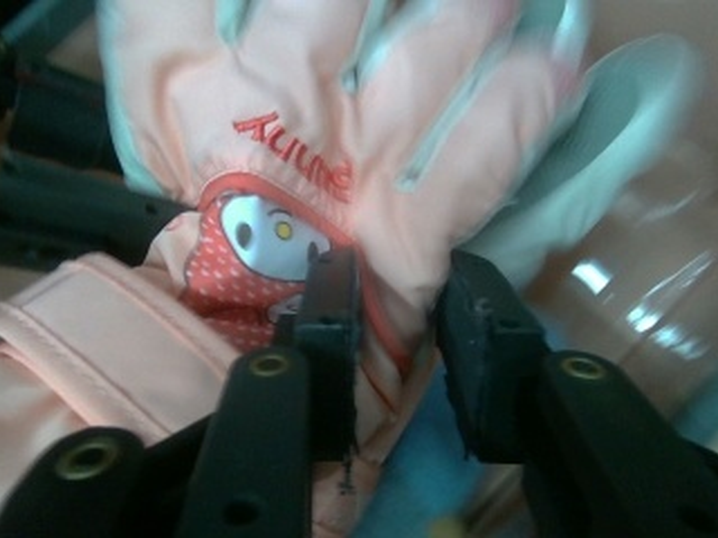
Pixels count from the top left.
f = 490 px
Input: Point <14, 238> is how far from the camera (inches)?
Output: The depth is 3.2 inches.
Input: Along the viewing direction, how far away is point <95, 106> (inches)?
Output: About 4.6 inches from the camera.
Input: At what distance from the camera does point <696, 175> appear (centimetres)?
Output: It's about 16.4 centimetres away.
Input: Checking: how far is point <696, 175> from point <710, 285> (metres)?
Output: My estimate is 0.038 metres.
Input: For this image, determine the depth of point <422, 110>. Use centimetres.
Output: Close to 9.3 centimetres.
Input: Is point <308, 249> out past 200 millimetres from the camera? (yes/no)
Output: No
